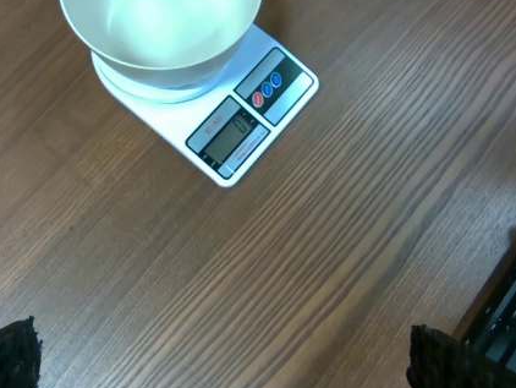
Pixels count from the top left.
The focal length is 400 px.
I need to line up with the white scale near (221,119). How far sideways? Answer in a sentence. The left/right displacement of the white scale relative to the tool tip is 1.0 centimeters left.
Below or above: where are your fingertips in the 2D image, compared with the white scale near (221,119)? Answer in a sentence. In the 2D image, the fingertips are below the white scale near (221,119).
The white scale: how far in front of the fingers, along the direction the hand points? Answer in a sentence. The along-axis distance from the fingertips to the white scale works out to 31.1 centimeters.
